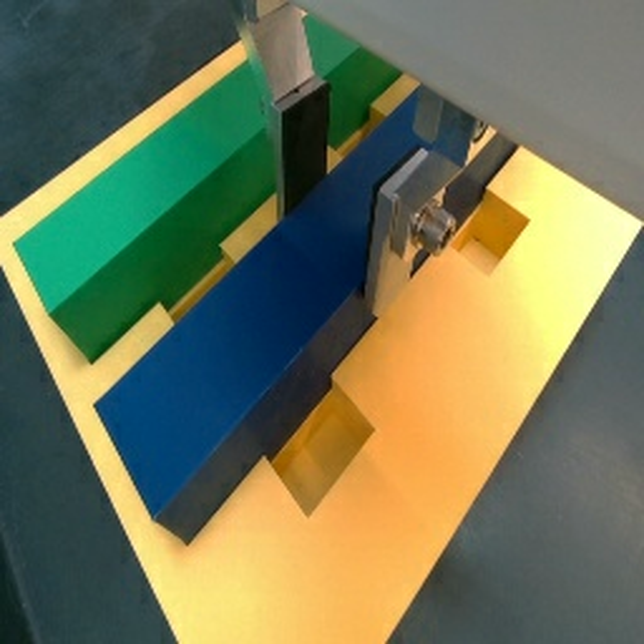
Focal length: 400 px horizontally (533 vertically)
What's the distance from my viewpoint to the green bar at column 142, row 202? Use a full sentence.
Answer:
From the viewpoint of this photo, the green bar at column 142, row 202 is 0.158 metres away.
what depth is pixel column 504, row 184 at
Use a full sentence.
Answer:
The distance between the lens and pixel column 504, row 184 is 0.183 metres.
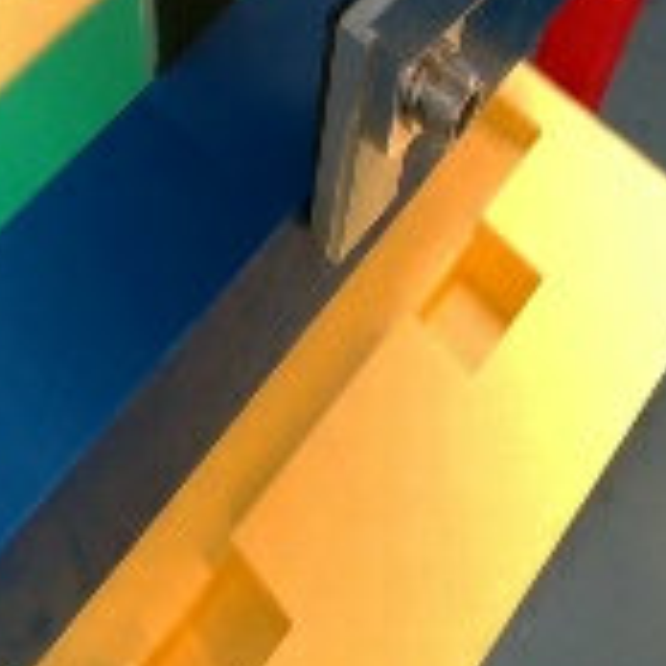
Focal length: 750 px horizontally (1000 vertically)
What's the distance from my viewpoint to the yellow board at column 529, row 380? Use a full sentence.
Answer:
From the viewpoint of this photo, the yellow board at column 529, row 380 is 0.212 metres away.
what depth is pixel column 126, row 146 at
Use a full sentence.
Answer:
The distance between the lens and pixel column 126, row 146 is 0.132 metres.
